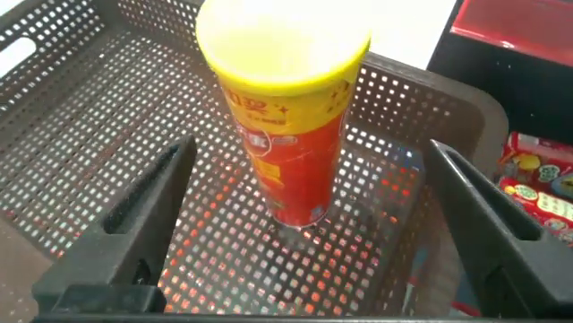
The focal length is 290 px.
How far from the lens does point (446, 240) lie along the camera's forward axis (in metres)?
0.201

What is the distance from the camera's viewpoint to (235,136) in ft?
1.091

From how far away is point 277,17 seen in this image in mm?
104

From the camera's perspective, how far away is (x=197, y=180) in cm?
31.1

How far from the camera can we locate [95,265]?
7.0 centimetres

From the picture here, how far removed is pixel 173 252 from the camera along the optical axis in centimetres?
27.9

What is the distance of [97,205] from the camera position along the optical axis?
0.306m
